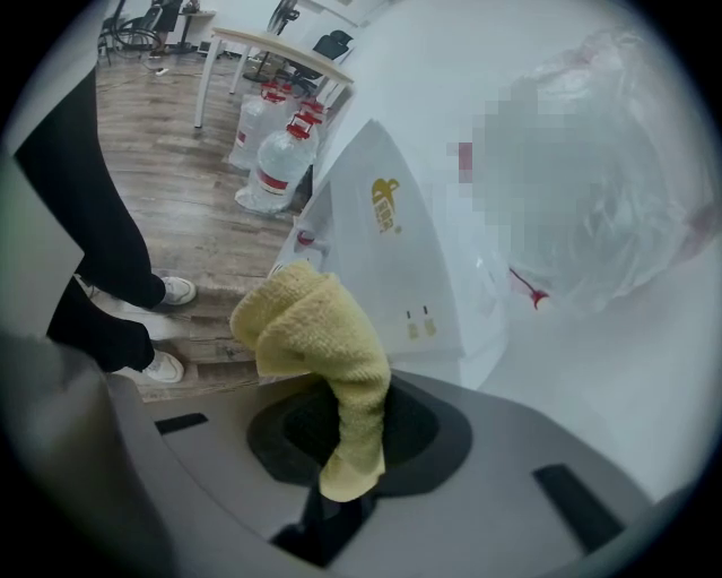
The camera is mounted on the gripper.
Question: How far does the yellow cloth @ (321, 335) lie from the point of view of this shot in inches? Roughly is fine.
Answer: 3

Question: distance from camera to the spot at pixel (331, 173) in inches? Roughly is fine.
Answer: 9

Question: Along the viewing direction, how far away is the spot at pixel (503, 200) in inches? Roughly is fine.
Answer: 11

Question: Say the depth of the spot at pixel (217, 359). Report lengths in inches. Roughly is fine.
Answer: 22

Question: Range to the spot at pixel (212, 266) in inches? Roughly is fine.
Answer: 25

